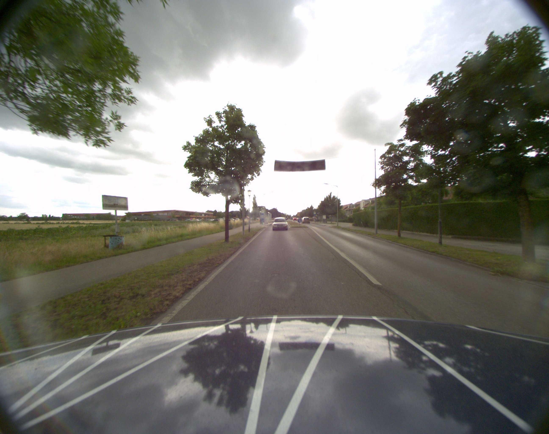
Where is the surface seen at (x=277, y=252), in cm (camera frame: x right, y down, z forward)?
(11, 154, 900)

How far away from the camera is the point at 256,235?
1698cm

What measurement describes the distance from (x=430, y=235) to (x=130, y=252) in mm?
18786

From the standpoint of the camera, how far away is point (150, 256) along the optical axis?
8.79 metres

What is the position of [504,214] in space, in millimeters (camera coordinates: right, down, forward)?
(12334, -243, 10401)

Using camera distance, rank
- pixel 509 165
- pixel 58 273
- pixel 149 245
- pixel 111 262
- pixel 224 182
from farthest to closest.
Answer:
pixel 149 245
pixel 224 182
pixel 111 262
pixel 58 273
pixel 509 165

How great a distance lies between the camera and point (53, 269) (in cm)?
639

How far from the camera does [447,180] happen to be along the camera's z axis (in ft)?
22.0

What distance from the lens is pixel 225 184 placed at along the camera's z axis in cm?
1039

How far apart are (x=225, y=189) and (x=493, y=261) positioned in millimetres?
11541

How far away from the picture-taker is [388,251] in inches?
360

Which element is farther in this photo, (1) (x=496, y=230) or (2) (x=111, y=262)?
(1) (x=496, y=230)

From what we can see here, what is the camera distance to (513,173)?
5312 millimetres

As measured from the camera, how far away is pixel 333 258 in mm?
7401

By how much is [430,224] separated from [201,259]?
1511 centimetres

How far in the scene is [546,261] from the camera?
21.4 ft

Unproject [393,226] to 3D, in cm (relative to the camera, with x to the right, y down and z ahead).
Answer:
(1115, 65, 1830)

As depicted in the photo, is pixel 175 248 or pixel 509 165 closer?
pixel 509 165

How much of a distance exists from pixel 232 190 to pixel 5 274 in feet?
28.1

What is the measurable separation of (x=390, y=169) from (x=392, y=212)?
762 cm

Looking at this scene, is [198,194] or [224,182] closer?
[224,182]

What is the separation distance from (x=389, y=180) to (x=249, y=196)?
1199cm

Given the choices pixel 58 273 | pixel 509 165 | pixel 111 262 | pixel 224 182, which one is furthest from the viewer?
pixel 224 182
